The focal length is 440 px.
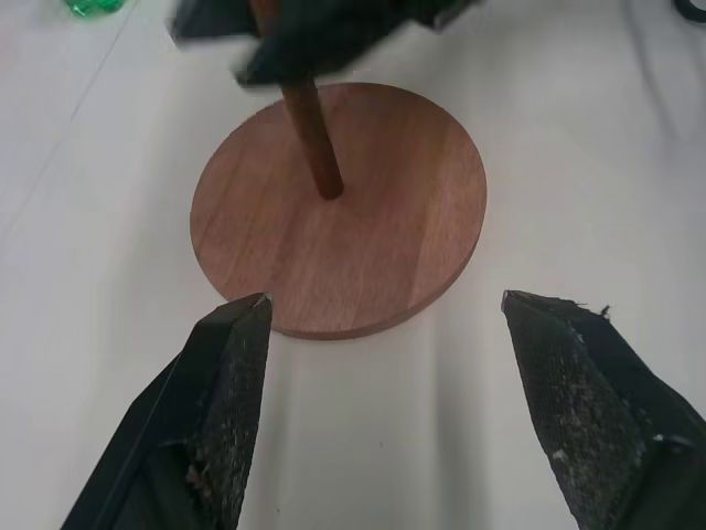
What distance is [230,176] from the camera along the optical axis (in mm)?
228

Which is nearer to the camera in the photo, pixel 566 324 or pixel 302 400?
pixel 566 324

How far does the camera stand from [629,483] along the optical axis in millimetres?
61

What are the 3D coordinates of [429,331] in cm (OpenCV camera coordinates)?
(3.3, 2.8, 18.7)

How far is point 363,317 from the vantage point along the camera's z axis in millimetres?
183

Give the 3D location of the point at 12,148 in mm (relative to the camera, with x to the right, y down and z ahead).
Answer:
(-231, -80, 291)

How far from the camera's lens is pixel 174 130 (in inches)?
10.54

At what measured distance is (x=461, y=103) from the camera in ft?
0.787

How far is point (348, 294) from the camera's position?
189mm

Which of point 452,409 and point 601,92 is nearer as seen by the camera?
point 452,409

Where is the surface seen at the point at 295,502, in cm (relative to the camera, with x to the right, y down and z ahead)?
(-2.2, 9.0, 16.5)

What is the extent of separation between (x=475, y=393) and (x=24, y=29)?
17.65 inches

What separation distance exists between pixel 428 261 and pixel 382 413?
67 millimetres

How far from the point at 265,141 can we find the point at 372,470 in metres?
0.170

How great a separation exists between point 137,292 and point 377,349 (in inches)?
5.01

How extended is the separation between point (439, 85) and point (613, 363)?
21.7 cm

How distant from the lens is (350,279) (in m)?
0.191

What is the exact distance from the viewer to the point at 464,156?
0.695ft

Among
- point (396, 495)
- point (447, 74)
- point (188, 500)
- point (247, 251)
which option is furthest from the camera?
point (447, 74)

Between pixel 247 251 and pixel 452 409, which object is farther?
pixel 247 251

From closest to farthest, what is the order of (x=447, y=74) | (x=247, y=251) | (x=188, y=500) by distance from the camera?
1. (x=188, y=500)
2. (x=247, y=251)
3. (x=447, y=74)

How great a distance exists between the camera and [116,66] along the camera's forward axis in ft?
1.021

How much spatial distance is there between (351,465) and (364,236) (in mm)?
96
